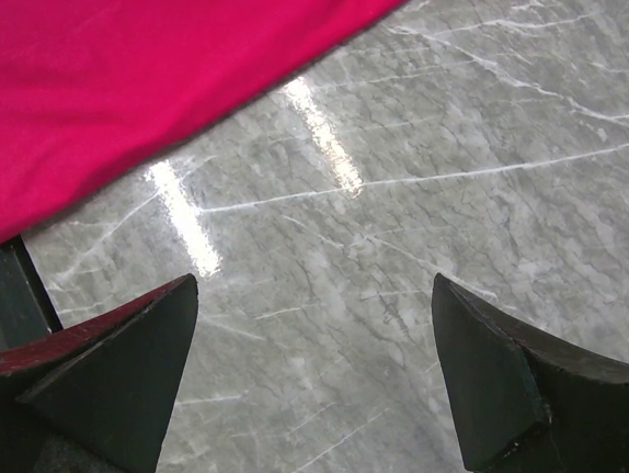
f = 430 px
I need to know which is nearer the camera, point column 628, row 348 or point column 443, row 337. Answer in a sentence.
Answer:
For point column 628, row 348 versus point column 443, row 337, closer to the camera is point column 443, row 337.
